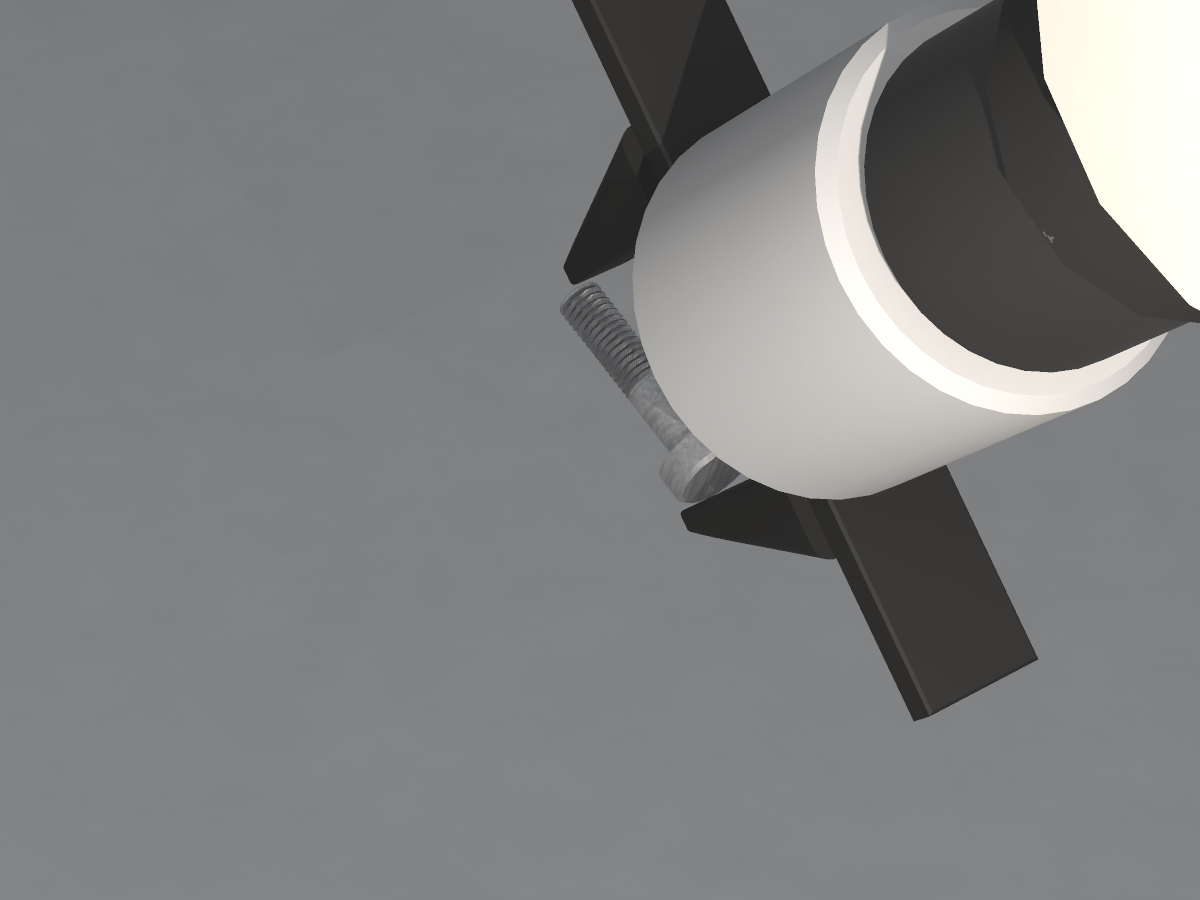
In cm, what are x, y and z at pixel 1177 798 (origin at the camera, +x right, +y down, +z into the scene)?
(34.6, 20.9, 266.7)

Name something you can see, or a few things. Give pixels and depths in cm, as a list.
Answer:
- bolt (641, 388): 72.6 cm

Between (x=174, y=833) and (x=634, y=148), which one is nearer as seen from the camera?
(x=634, y=148)

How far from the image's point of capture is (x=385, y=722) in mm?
2712

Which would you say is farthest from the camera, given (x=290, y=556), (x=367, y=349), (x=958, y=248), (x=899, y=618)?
(x=367, y=349)

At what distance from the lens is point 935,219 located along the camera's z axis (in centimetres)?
59.6

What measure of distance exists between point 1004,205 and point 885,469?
80mm

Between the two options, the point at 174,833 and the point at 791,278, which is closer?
the point at 791,278

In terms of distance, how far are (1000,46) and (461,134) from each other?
2.71 m

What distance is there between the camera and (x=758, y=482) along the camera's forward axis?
0.69 metres

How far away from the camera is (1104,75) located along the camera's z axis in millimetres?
524

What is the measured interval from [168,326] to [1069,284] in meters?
2.50

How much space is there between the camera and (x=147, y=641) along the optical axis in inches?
109.20

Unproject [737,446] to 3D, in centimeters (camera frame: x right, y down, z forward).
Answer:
(2.0, -0.1, 66.0)

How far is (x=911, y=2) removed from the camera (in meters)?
3.45

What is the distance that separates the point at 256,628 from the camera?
278.6cm

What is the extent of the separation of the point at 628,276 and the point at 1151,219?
2.60 meters

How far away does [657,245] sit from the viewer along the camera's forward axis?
660 millimetres
